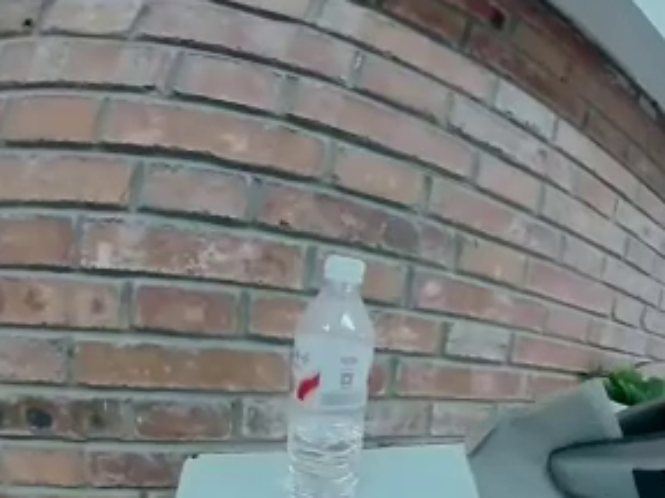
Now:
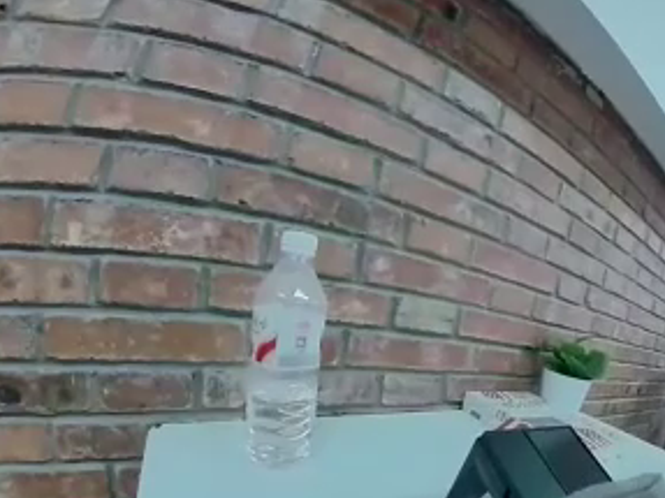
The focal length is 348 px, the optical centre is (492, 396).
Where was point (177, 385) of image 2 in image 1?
[214, 415]
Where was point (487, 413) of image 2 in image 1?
hidden
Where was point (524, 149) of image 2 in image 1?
[579, 163]
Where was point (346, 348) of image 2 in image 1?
[394, 377]
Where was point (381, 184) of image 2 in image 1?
[430, 202]
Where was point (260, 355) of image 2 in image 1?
[302, 392]
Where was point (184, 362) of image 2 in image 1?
[222, 391]
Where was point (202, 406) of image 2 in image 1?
[241, 437]
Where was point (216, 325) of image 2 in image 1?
[256, 353]
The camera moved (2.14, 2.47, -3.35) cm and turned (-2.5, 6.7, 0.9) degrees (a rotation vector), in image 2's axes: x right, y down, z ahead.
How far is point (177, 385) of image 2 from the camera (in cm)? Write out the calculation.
In image 1: (214, 415)
Lens distortion: too large to triangulate
Depth by eye ≈ 32.3 cm
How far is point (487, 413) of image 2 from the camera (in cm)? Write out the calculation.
In image 1: hidden, so can't triangulate
Depth by eye ≈ 59.8 cm
